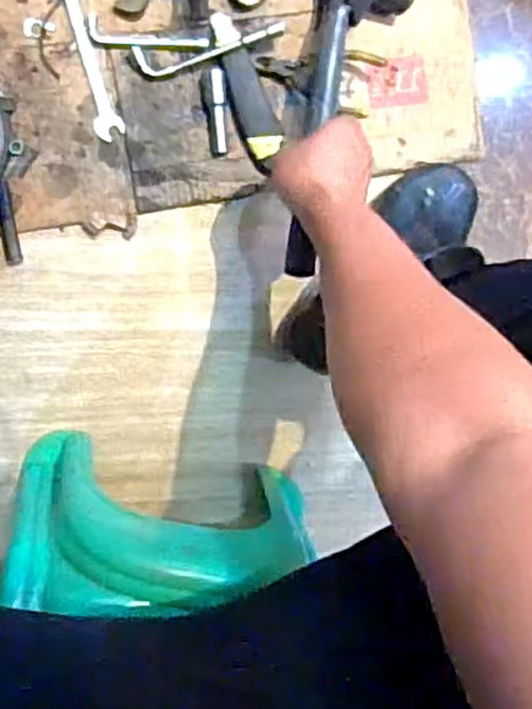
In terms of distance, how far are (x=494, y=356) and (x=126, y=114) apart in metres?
0.436

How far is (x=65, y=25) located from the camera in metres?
0.631

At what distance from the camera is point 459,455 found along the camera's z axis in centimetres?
35.0

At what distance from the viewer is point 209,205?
69.1cm

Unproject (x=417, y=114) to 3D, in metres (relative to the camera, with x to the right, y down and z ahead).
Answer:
(0.153, -0.246, 0.725)

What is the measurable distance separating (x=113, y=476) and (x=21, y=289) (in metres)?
0.207

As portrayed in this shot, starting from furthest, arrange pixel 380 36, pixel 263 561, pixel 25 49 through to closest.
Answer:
pixel 380 36, pixel 25 49, pixel 263 561

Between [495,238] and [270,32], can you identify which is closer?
[270,32]

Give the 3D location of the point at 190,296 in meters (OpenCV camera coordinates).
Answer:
(-0.078, -0.060, 0.708)

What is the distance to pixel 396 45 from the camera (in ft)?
2.338

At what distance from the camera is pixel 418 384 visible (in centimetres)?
38.4

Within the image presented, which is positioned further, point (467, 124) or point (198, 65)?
point (467, 124)

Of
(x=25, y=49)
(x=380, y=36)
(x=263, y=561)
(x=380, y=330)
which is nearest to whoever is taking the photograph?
(x=380, y=330)

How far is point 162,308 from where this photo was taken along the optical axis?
70.3 centimetres

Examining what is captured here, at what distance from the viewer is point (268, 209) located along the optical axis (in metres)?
0.702

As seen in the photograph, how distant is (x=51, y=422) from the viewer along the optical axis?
27.22 inches

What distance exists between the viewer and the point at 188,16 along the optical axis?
65.7 cm

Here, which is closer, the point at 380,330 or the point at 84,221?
the point at 380,330

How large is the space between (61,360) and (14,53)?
0.303 m

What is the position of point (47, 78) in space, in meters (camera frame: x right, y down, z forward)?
(-0.209, -0.265, 0.634)

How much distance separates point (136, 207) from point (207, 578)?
34.9cm

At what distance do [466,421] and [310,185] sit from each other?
9.20 inches

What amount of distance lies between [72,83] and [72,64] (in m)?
0.019
